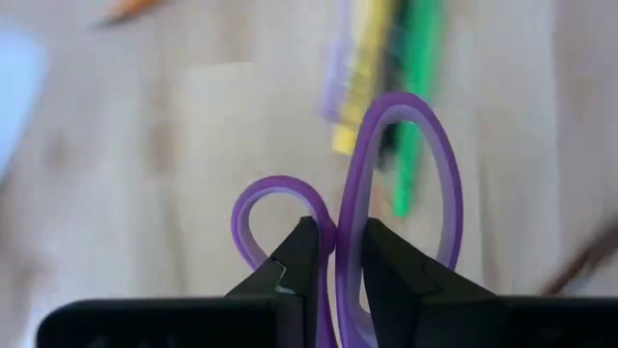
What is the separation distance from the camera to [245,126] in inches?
7.35

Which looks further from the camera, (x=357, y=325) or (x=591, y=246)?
(x=591, y=246)

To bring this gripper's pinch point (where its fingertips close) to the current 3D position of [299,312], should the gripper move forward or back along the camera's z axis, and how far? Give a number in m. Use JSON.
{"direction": "back", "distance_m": 0.060}

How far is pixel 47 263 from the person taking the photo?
0.196 m

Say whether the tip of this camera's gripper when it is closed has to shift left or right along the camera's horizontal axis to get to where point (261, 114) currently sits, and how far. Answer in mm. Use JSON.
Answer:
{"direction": "left", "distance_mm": 40}

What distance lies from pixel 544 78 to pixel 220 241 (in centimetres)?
21.3

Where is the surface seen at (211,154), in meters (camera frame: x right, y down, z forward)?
(-0.060, -0.014, 0.188)

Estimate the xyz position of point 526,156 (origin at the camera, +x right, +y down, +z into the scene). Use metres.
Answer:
(0.125, -0.012, 0.181)

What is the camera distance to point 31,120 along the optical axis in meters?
0.187

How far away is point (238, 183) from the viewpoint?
0.619 ft

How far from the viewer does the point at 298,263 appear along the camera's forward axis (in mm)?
72

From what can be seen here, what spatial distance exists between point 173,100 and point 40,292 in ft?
0.491

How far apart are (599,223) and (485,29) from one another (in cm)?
13.2

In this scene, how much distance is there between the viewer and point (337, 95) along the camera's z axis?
18.3cm

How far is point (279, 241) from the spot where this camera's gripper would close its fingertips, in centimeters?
8.8

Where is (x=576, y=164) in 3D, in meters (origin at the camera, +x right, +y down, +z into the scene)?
(0.154, -0.007, 0.180)

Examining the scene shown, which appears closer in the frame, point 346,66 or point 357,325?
point 357,325

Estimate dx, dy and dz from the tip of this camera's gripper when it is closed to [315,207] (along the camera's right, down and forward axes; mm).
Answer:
(-9, -10, -13)

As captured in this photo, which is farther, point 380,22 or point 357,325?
point 380,22

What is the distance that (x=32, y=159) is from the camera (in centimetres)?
19.0

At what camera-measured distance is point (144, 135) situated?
18.9cm

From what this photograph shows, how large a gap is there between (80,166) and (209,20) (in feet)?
0.391

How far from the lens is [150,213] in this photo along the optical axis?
0.629ft

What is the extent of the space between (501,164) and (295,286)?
0.168 metres

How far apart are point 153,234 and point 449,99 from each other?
0.642 ft
